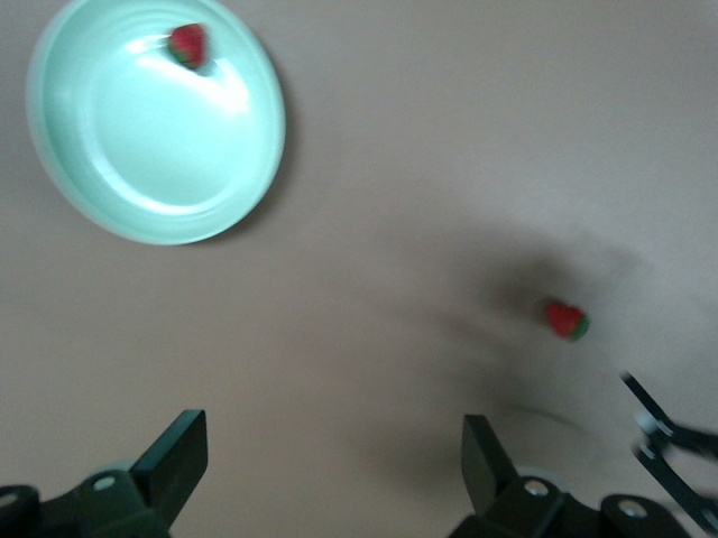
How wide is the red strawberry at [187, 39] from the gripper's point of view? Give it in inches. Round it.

1 inch

